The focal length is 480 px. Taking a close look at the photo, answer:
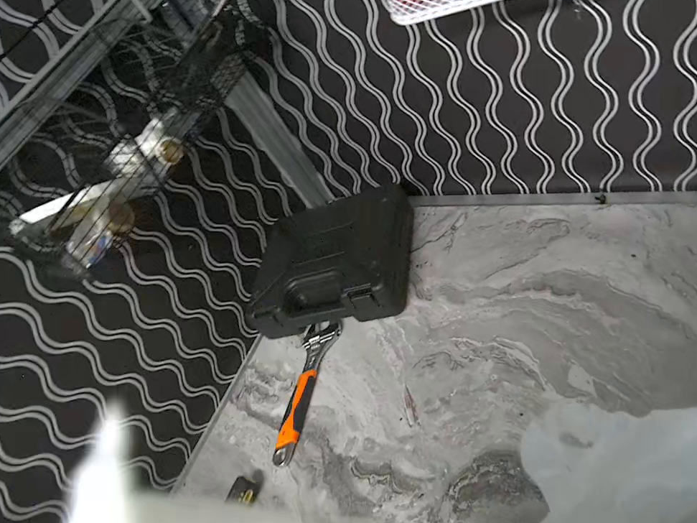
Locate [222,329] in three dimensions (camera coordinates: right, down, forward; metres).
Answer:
(-0.198, 0.104, 0.783)

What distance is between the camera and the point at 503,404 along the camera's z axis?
1.600ft

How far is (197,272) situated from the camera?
0.75m

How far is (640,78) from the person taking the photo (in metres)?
0.50

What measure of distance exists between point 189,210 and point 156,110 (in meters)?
0.18

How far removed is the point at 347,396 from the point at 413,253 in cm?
21.7

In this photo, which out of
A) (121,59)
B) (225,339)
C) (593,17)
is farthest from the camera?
(225,339)

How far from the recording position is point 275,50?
0.71 metres

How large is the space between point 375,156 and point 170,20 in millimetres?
322

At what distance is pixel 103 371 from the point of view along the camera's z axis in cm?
64.4

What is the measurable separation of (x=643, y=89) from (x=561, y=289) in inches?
8.39

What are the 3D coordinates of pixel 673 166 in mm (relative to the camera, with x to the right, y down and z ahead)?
(379, -102, 541)

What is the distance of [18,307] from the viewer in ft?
1.88

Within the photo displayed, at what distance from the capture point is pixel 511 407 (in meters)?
0.48

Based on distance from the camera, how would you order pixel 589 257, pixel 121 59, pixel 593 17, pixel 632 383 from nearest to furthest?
1. pixel 632 383
2. pixel 593 17
3. pixel 589 257
4. pixel 121 59

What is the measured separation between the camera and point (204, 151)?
755 millimetres

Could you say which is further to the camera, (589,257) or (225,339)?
(225,339)

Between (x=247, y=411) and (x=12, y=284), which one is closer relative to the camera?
(x=12, y=284)

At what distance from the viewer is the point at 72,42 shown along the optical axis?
59.2 cm

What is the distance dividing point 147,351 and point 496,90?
0.56 m

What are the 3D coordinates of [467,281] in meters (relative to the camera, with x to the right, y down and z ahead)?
(0.155, 0.025, 0.613)

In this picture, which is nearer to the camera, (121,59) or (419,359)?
(419,359)

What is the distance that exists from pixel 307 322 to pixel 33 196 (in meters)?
0.34
